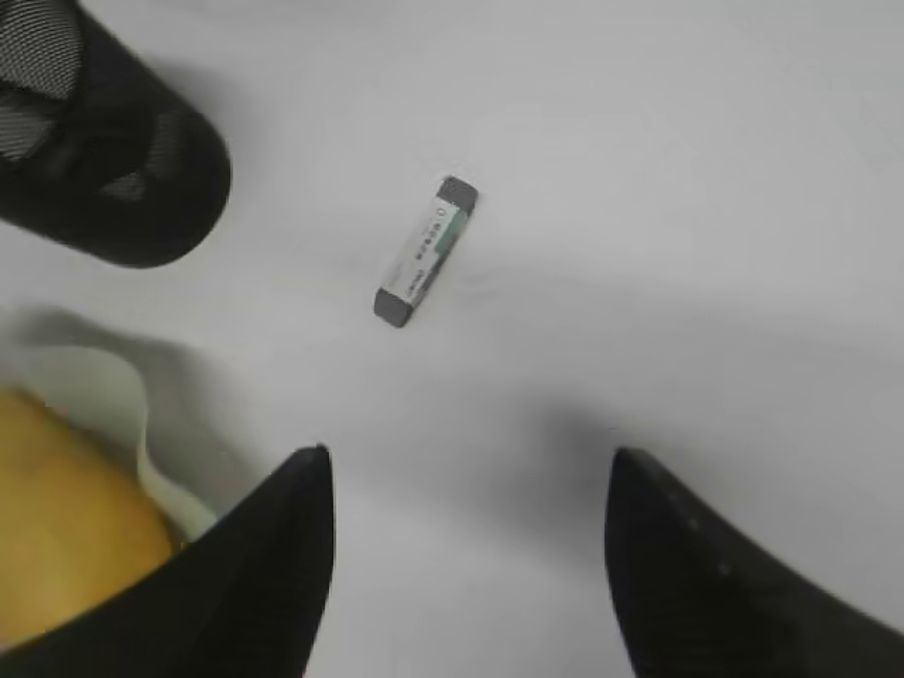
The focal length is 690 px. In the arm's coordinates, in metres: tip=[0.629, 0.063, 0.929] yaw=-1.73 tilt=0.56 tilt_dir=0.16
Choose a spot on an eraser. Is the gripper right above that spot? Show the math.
Eraser: pixel (425, 253)
Where the gripper would land: (536, 458)
Offset right in the picture ≈ -0.044 m
Offset up in the picture ≈ 0.082 m
Picture right, in the arm's axes = (cos(yaw), sin(yaw)) = (cos(-1.73), sin(-1.73)) = (-0.159, -0.987)
Picture up, in the arm's axes = (-sin(yaw), cos(yaw)) = (0.987, -0.159)
Move = offset right · picture right + offset up · picture up = -0.044 · (-0.159, -0.987) + 0.082 · (0.987, -0.159) = (0.088, 0.030) m
New position = tip + move = (0.629, 0.063) + (0.088, 0.030) = (0.717, 0.093) m
Distance to move = √(0.088² + 0.030²) = 0.093 m
Lined up (within 0.02 m)? 0.093 ≥ 0.02, so no
